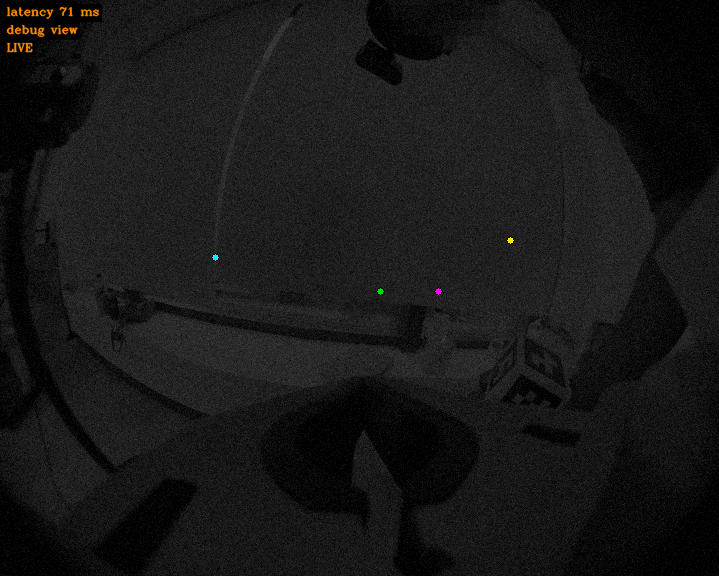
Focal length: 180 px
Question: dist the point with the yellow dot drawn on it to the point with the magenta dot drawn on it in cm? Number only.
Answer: 43.7

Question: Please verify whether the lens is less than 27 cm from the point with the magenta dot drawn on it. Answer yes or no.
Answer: No

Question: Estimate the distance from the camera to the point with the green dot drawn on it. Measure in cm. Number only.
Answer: 65.2

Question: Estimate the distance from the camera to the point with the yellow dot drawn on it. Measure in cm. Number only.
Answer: 65.3

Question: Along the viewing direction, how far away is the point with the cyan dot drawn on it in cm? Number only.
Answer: 59.2

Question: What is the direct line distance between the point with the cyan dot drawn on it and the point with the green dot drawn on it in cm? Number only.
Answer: 66.4

